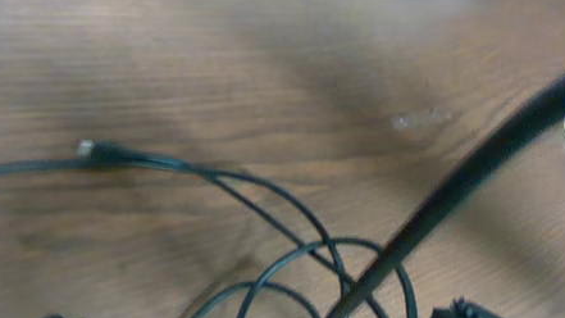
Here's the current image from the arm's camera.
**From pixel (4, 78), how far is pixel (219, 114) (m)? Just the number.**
0.140

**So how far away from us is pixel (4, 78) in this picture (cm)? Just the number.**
24.9

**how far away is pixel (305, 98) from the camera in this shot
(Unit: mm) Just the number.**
358

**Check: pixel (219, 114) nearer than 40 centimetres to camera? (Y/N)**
Y

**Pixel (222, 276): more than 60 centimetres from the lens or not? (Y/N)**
N

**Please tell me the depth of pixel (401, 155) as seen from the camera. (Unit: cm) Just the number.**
38.2

